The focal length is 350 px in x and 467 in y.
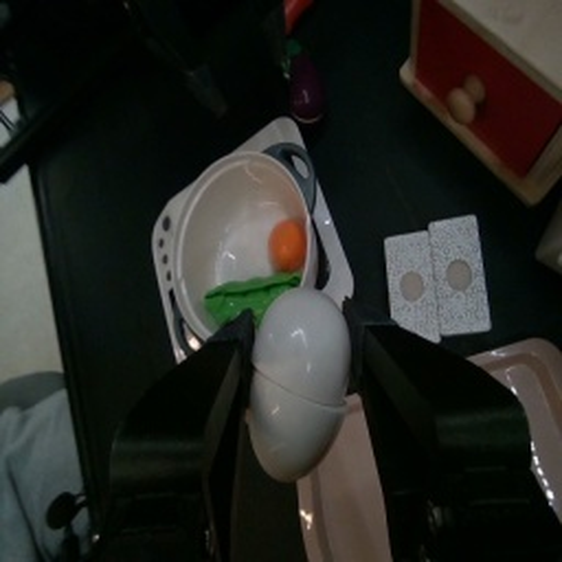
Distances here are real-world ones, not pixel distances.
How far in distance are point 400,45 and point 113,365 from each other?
386 millimetres

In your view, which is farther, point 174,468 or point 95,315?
point 95,315

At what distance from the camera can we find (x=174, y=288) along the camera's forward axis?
0.267 metres

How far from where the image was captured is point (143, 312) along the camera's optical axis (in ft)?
1.212

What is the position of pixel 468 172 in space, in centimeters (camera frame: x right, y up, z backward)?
(16.1, 6.9, -29.6)

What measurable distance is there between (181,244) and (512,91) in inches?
9.83

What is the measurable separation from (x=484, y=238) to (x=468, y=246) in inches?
0.93

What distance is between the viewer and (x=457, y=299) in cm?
26.7

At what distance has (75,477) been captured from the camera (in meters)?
0.363

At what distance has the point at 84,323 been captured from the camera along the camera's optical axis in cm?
39.0

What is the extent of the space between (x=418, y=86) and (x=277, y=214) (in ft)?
0.505

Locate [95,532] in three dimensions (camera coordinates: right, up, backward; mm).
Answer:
(-188, -191, -343)

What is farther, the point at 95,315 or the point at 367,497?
the point at 95,315

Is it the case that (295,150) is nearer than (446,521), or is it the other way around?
(446,521)

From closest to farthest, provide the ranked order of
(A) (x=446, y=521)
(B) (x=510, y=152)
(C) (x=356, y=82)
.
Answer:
(A) (x=446, y=521) → (B) (x=510, y=152) → (C) (x=356, y=82)

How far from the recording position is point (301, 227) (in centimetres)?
27.3

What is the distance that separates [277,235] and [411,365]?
0.645 feet

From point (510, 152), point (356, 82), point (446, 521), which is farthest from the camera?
point (356, 82)

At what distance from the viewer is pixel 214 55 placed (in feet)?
0.832

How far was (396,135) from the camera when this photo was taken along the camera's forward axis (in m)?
0.321

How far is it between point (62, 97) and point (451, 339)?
19.31 inches

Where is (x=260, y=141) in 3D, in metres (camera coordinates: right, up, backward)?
(-0.022, 0.100, -0.333)

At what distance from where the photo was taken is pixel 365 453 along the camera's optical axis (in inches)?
11.21
